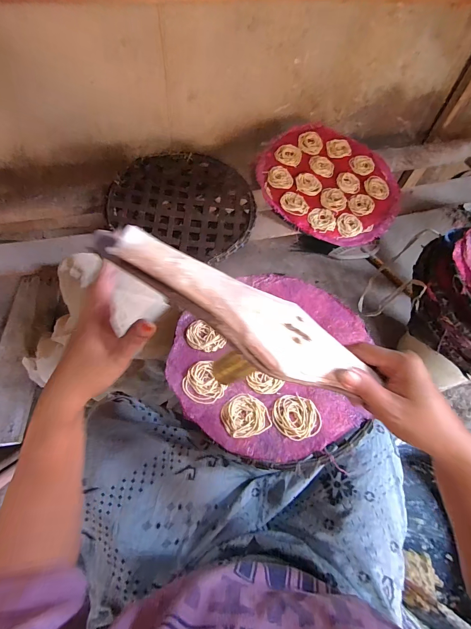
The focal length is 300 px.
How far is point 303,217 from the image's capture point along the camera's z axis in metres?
0.769

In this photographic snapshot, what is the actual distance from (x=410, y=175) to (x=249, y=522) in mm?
1398

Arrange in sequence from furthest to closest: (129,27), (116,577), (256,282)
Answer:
(129,27), (256,282), (116,577)

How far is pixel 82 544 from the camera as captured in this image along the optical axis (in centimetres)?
43.0

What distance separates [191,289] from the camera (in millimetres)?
211

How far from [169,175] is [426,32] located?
842 millimetres

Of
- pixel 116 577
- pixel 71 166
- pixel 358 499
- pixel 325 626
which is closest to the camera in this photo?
pixel 325 626

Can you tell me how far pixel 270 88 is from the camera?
886mm

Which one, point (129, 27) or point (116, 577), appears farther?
point (129, 27)

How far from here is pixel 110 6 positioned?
67.4 centimetres

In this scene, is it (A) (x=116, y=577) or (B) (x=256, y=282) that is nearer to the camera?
(A) (x=116, y=577)

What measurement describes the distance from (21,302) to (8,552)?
0.902 m

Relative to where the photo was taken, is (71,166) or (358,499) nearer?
(358,499)

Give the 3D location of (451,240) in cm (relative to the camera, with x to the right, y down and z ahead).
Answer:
(48.0, -16.4, 67.1)

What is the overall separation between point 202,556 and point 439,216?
1.545m

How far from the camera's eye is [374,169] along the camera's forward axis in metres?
0.855

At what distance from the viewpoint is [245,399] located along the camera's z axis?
0.480 meters

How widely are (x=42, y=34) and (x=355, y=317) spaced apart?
0.942 metres

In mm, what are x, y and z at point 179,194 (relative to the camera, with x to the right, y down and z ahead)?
(-143, -301, 762)

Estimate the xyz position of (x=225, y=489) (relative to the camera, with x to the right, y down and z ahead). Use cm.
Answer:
(-1.6, 29.4, 51.0)

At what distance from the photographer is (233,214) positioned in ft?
2.415

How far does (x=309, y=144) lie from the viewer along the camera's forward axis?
852 mm

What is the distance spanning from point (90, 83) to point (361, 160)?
76.2 cm
